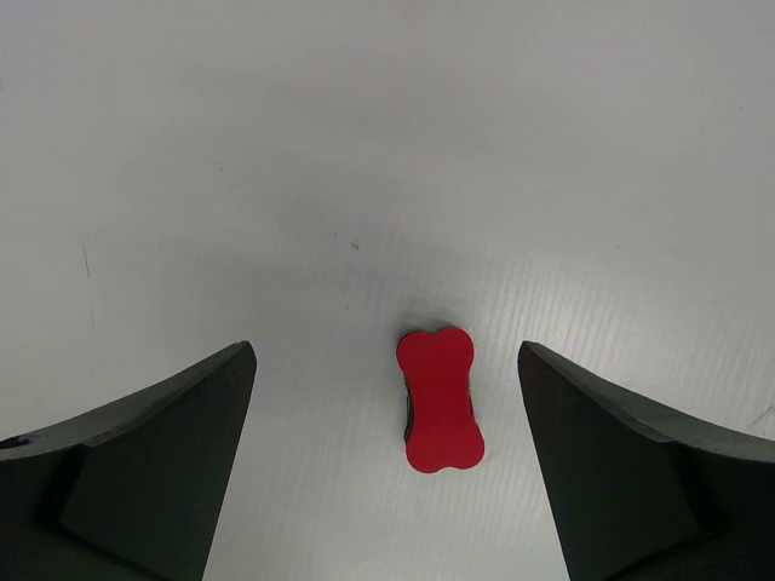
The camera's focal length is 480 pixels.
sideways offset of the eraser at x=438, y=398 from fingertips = Right by 2.6 cm
